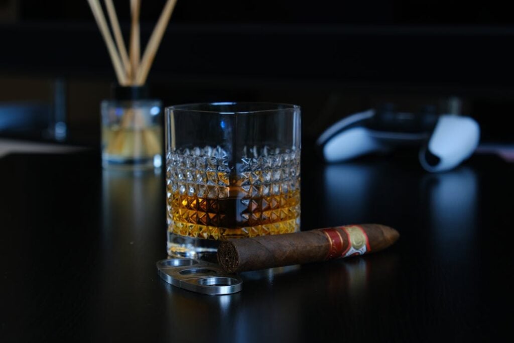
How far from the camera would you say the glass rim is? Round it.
Depth: 75 centimetres.
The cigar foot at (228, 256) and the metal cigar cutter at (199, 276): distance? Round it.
approx 2 centimetres
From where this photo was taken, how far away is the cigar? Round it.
Somewhere near 69 centimetres.
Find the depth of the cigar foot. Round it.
About 67 centimetres from the camera.
